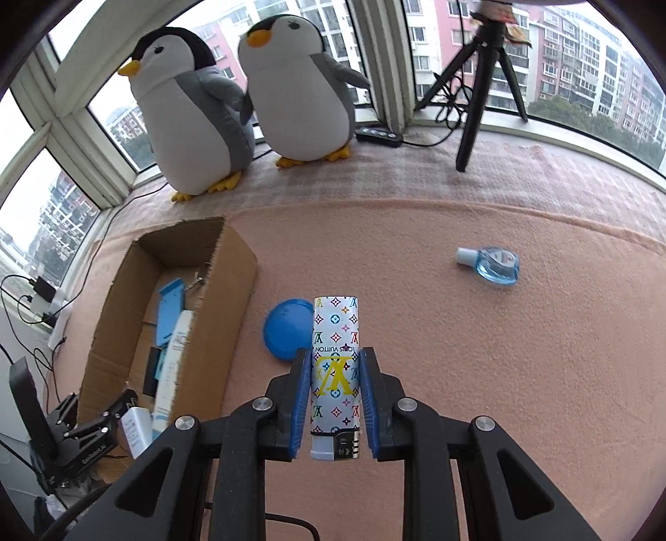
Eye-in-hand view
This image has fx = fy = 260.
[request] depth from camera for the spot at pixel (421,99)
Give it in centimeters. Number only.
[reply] 28.2
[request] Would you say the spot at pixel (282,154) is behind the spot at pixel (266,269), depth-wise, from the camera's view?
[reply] Yes
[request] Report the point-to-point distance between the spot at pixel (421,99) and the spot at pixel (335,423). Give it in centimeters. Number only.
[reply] 39.9
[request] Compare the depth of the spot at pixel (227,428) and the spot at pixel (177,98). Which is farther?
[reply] spot at pixel (177,98)
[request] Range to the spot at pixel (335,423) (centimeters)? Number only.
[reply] 10.1
